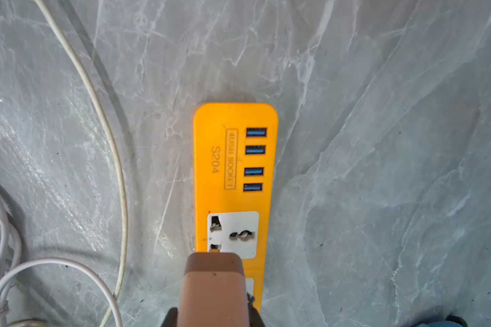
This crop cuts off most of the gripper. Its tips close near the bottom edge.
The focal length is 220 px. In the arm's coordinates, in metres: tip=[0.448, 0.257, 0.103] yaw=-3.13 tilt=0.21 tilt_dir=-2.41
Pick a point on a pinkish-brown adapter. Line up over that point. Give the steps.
Pinkish-brown adapter: pixel (212, 301)
Spot straight below the gripper: (215, 320)
Error right in the image ≈ -0.002 m
Error up in the image ≈ 0.014 m
Image right, in the arm's axes = (cos(yaw), sin(yaw)) = (cos(-3.13), sin(-3.13)) = (-1.000, -0.012)
Image up, in the arm's axes = (-sin(yaw), cos(yaw)) = (0.012, -1.000)
Move = error right × image right + error up × image up = -0.002 × (-1.000, -0.012) + 0.014 × (0.012, -1.000) = (0.002, -0.014) m
Goal = tip + move = (0.448, 0.257) + (0.002, -0.014) = (0.450, 0.243) m
Distance to move = √(0.002² + (-0.014)²) = 0.014 m
Lined up already (within 0.02 m)? 0.014 < 0.02, so yes
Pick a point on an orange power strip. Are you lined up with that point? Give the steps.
Orange power strip: pixel (222, 153)
Spot straight below the gripper: (215, 320)
Error right in the image ≈ 0.013 m
Error up in the image ≈ 0.057 m
Image right, in the arm's axes = (cos(yaw), sin(yaw)) = (cos(-3.13), sin(-3.13)) = (-1.000, -0.012)
Image up, in the arm's axes = (-sin(yaw), cos(yaw)) = (0.012, -1.000)
Move = error right × image right + error up × image up = 0.013 × (-1.000, -0.012) + 0.057 × (0.012, -1.000) = (-0.012, -0.057) m
Goal = tip + move = (0.448, 0.257) + (-0.012, -0.057) = (0.436, 0.200) m
Distance to move = √((-0.012)² + (-0.057)²) = 0.058 m
Lined up (within 0.02 m)? 0.058 ≥ 0.02, so no
